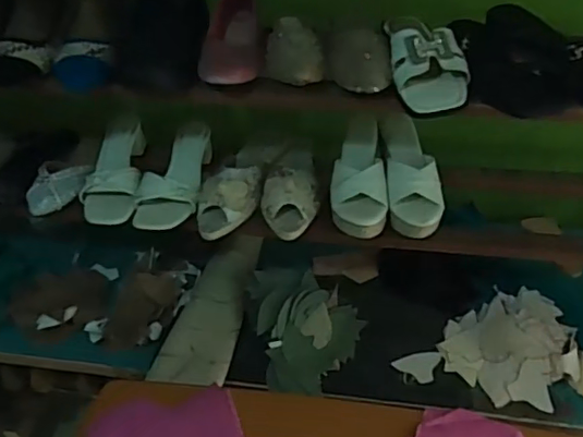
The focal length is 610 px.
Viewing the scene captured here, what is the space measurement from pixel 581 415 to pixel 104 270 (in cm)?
89.8

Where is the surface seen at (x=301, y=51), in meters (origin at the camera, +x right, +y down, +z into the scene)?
(0.012, -0.200, 0.741)

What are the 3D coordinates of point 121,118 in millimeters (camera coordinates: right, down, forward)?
(-297, -174, 1063)

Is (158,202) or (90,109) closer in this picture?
(158,202)

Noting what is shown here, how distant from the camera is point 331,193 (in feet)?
2.977

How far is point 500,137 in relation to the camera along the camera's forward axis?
3.709ft

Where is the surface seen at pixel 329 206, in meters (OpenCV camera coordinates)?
(0.058, -0.018, 0.931)

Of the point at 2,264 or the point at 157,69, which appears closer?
the point at 157,69

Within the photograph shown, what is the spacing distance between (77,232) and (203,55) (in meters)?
0.579

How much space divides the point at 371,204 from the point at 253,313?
0.976 feet

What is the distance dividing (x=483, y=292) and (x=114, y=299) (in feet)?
2.186

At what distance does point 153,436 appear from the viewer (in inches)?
31.48

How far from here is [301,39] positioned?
0.762 metres

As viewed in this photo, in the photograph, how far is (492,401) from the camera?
957mm

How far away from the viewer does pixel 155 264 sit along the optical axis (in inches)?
44.70

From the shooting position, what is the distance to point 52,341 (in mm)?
1067

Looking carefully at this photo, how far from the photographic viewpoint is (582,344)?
38.89 inches

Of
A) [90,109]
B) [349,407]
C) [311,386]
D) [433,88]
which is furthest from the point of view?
[90,109]

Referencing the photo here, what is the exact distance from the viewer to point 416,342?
1.021m

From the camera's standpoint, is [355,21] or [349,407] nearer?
[349,407]

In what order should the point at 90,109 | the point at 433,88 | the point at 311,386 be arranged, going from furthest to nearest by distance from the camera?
the point at 90,109, the point at 311,386, the point at 433,88

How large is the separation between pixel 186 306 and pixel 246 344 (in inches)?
5.08

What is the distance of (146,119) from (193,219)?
264 mm
